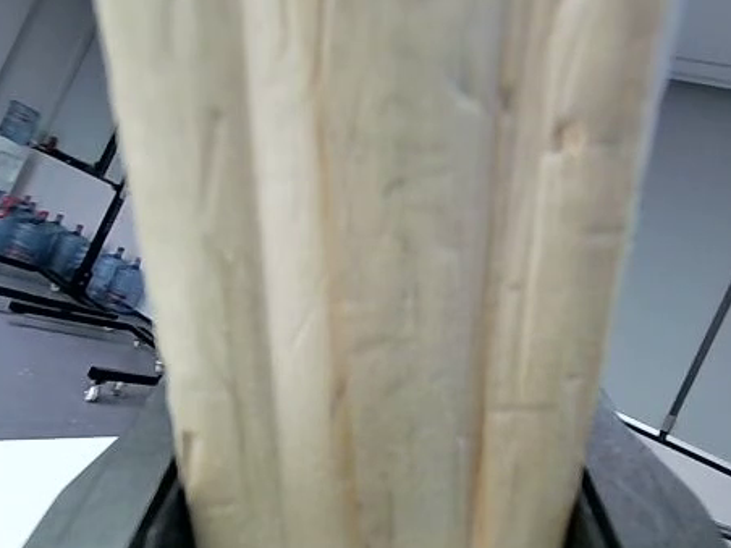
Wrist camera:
Question: What's the depth to the spot at pixel x=317, y=518?
Options: 2 inches | 1 inch
Answer: 2 inches

Question: depth from camera for the spot at pixel x=183, y=33
Options: 2 inches | 1 inch
Answer: 2 inches

Question: What's the as-the-crow-flies distance from the spot at pixel x=317, y=518 to the spot at pixel x=594, y=128?
Options: 2 inches | 1 inch
Answer: 2 inches

Question: Camera-to-spot at pixel x=278, y=527 range?
Options: 4 inches | 6 inches | 2 inches
Answer: 2 inches

Question: The spot at pixel x=183, y=33 and the spot at pixel x=500, y=370: distance?
Options: 4 inches | 2 inches | 8 inches
Answer: 2 inches

Question: distance between the spot at pixel x=278, y=527 and the spot at pixel x=463, y=547? Round it.
Answer: 1 inch

Question: I want to know how far the spot at pixel x=463, y=547 is from the camera.
Options: 1 inch | 2 inches
Answer: 2 inches

